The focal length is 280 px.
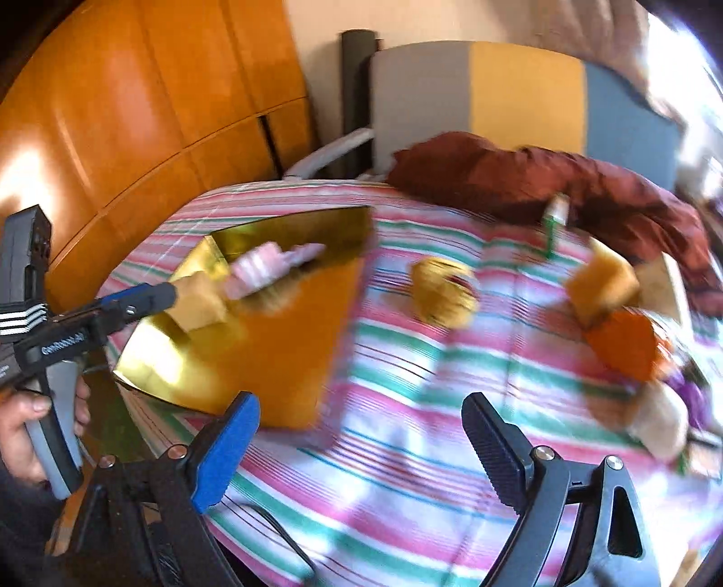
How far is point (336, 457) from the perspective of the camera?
19.0cm

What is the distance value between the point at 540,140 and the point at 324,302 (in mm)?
831

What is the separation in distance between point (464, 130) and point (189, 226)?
33.96 inches

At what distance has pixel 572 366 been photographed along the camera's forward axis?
197 mm

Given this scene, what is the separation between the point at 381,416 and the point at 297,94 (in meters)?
1.49

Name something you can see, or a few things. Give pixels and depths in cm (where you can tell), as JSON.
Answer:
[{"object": "gold tray", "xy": [289, 226], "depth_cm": 36.5}, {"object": "yellow sponge", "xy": [601, 282]}, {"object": "green marker", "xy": [554, 221], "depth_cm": 25.2}, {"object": "rolled pink striped sock", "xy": [267, 267], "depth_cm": 31.4}, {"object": "pale yellow block", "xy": [199, 303], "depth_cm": 29.3}, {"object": "maroon cloth", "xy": [542, 181], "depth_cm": 27.1}]

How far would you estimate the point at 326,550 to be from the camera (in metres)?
0.14

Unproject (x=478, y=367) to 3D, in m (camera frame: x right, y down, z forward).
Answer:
(0.100, 0.044, 0.217)

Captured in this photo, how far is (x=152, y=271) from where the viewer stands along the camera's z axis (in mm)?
469

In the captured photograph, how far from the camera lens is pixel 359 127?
3.140 feet

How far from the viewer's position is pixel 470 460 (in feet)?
0.55

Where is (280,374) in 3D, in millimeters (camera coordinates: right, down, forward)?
(-75, 56, 253)

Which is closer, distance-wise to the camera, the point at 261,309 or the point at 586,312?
the point at 586,312

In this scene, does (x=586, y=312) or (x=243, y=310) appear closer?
(x=586, y=312)

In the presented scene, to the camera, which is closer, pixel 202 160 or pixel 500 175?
pixel 500 175

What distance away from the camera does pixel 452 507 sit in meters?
0.15

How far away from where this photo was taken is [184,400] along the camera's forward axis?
0.816 ft

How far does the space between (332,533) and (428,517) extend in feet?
0.22
